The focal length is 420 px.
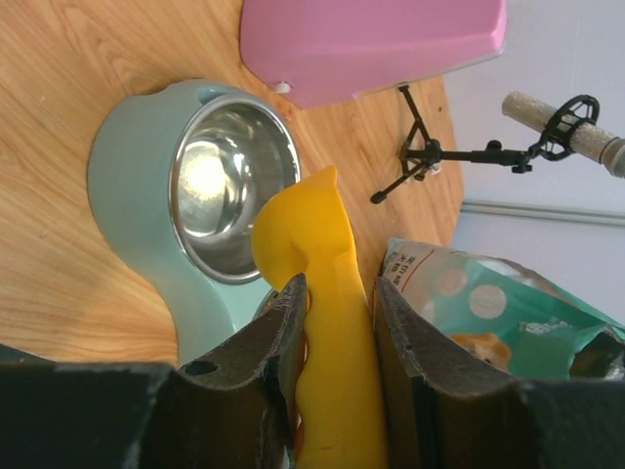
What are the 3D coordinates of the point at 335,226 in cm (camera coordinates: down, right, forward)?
(-0.4, 1.0, 18.2)

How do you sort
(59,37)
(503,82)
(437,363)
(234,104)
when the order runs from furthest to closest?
(503,82) → (234,104) → (59,37) → (437,363)

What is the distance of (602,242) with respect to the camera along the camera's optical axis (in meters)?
0.944

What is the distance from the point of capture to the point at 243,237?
1.132 feet

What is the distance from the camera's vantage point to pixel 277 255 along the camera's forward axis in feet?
0.637

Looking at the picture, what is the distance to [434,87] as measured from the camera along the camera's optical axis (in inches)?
30.92

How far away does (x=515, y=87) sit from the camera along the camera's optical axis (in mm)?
781

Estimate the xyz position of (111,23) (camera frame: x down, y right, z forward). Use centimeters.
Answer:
(-12.7, -12.1, 26.5)

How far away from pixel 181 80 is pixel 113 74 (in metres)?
0.052

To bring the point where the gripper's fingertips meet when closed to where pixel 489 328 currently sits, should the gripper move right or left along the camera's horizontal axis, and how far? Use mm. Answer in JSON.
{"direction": "right", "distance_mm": 190}

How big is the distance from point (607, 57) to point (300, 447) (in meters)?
0.821

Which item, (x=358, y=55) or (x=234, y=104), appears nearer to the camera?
(x=234, y=104)

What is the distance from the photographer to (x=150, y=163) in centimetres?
25.1

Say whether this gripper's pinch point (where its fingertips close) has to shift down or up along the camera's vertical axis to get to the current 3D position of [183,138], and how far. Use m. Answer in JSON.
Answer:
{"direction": "up", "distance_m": 0.075}

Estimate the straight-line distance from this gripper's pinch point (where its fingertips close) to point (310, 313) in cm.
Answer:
1.4

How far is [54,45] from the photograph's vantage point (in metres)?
0.240

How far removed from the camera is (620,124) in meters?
0.756

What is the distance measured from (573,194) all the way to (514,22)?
47.9cm

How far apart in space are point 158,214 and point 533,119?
1.791 ft

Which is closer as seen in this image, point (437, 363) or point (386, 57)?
point (437, 363)

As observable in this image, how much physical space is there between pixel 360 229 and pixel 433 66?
0.290 metres

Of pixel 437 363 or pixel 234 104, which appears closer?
pixel 437 363

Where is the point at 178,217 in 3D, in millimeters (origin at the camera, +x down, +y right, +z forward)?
(-10, -79, 257)

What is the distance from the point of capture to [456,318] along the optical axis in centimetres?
48.9

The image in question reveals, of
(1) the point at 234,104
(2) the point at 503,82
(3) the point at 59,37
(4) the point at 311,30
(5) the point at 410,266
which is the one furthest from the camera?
(2) the point at 503,82

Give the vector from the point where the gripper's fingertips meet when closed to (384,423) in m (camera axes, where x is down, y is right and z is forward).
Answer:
(0.033, 0.009, -0.036)

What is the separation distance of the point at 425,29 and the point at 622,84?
61.2cm
